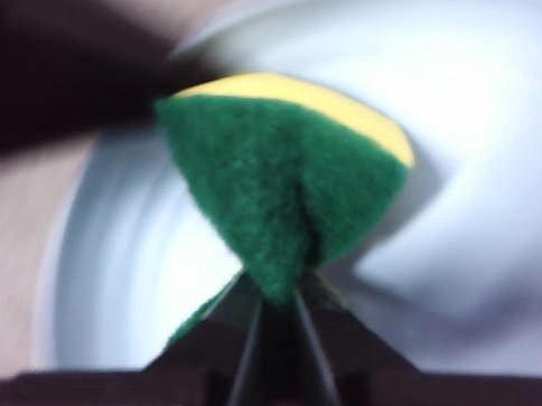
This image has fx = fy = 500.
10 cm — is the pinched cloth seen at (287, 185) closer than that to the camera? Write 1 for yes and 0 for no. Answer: 0
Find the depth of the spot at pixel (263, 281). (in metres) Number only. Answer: 0.117
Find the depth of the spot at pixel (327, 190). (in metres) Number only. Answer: 0.154
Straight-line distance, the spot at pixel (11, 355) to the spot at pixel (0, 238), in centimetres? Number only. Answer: 6.7
